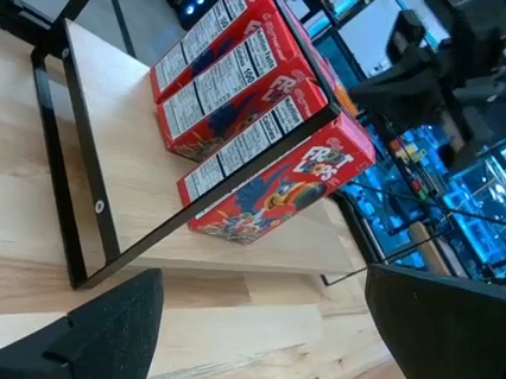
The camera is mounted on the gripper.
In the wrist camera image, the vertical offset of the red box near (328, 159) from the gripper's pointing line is 0.7 centimetres up.
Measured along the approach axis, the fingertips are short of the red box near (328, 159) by 14.1 centimetres.
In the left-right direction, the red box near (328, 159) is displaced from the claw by 5.2 centimetres to the right.
